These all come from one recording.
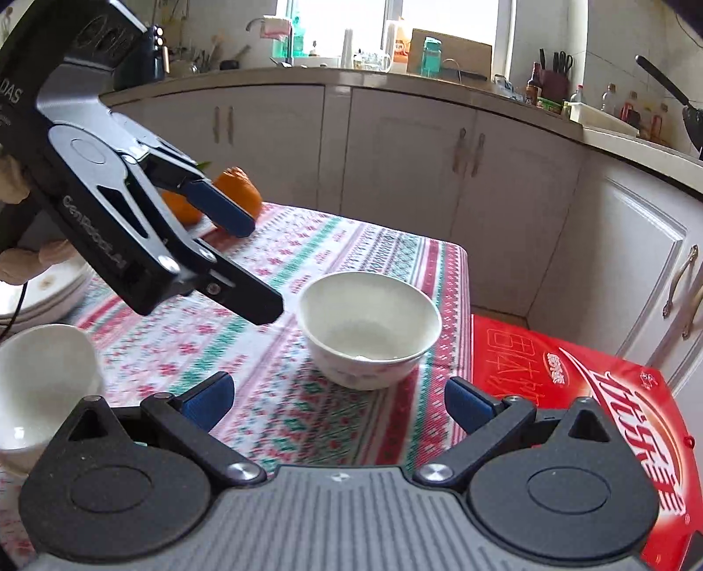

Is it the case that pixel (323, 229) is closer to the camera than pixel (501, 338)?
No
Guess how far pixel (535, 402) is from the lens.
10.0 inches
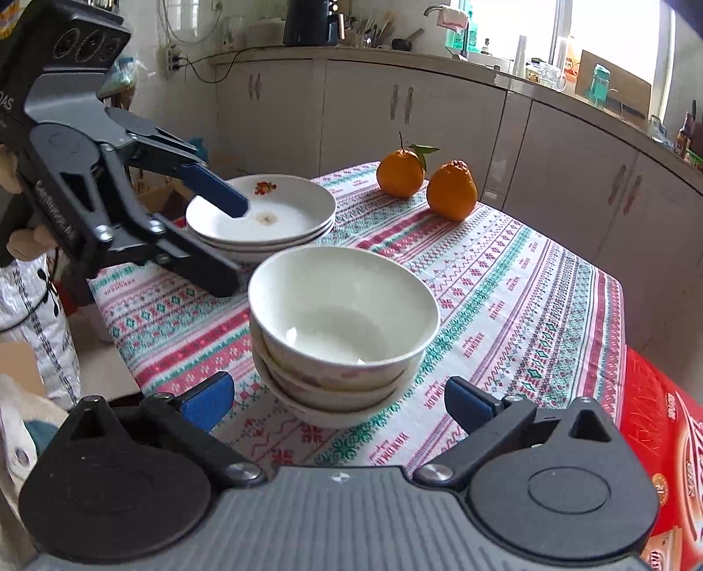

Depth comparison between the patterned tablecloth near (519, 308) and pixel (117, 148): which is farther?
The patterned tablecloth near (519, 308)
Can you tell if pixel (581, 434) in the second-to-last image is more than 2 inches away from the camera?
Yes
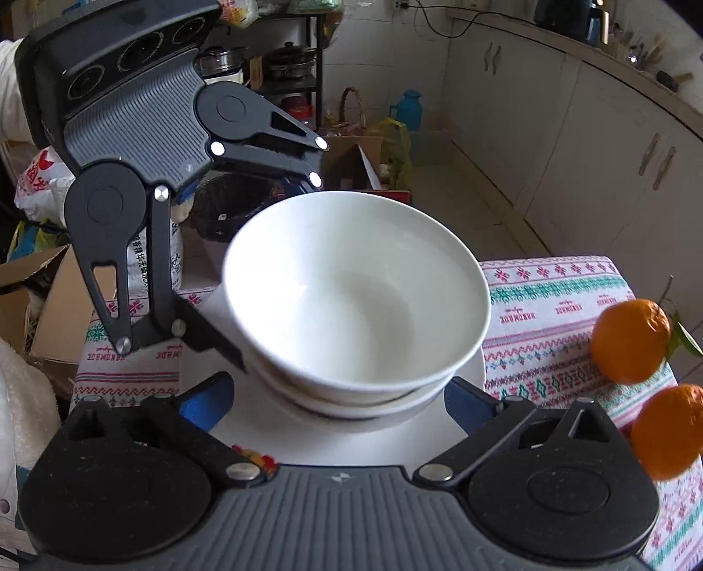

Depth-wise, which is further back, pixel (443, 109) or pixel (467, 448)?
Pixel (443, 109)
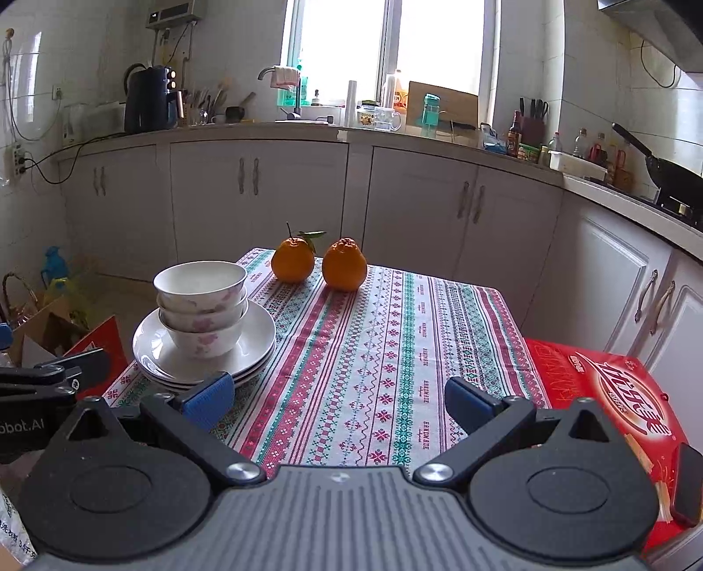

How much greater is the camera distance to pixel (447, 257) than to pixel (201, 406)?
43.3 inches
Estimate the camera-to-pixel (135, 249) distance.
53.8 inches
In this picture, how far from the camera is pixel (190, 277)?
14.4 inches
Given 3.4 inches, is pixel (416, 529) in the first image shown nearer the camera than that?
Yes
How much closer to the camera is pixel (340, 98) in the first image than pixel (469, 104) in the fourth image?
16.3 inches
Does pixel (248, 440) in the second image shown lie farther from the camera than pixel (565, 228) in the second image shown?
No
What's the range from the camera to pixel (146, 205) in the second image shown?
38.4 inches
